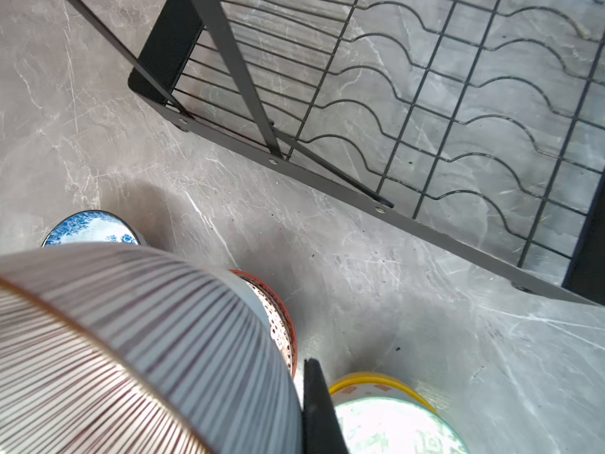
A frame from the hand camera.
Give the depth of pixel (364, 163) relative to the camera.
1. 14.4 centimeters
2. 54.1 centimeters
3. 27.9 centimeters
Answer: 3
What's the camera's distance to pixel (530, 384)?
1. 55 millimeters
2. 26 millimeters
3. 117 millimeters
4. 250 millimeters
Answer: 4
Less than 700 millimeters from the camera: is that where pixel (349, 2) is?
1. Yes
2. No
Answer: 1
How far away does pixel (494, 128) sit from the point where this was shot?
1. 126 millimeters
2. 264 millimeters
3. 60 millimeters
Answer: 2
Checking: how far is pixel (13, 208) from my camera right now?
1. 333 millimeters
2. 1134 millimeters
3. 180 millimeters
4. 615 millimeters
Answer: 1
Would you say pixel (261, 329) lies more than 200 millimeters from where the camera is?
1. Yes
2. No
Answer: 2
